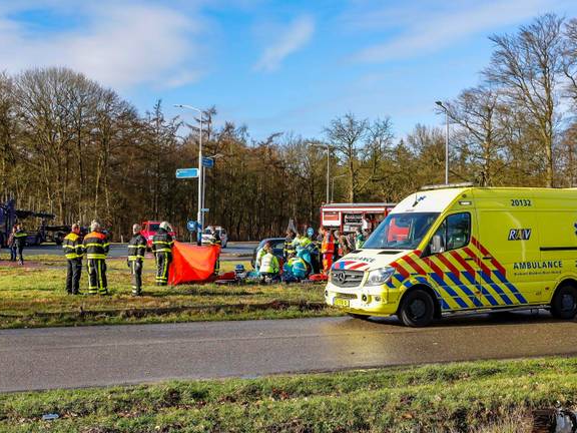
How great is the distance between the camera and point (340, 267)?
11.9 metres

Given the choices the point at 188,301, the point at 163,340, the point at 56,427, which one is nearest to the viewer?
the point at 56,427

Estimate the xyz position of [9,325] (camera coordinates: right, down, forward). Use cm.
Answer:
(-480, 187, 1105)

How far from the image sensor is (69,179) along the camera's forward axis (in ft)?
167

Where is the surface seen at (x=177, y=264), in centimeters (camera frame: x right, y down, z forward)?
(-304, 130, 1781)

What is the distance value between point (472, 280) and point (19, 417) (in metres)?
8.44

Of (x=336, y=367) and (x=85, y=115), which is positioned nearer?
(x=336, y=367)

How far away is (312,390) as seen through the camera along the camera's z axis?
6.66 m

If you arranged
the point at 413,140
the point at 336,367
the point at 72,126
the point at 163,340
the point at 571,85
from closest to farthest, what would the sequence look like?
1. the point at 336,367
2. the point at 163,340
3. the point at 571,85
4. the point at 72,126
5. the point at 413,140

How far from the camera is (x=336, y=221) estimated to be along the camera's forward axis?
45.6 m

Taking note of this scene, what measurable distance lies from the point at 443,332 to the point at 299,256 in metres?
8.42

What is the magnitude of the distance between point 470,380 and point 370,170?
178 feet

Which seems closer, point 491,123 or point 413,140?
point 491,123

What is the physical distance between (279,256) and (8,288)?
9282mm

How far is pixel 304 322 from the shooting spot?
40.4 feet

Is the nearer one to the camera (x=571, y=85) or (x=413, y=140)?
(x=571, y=85)

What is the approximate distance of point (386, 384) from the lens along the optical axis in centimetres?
704

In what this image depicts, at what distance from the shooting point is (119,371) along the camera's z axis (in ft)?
25.6

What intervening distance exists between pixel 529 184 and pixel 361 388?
125ft

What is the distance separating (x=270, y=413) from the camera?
5.68 metres

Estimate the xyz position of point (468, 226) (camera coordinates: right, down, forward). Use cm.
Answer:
(322, 17, 1192)

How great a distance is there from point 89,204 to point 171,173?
10.4 m

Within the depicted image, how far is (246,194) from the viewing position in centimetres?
6980
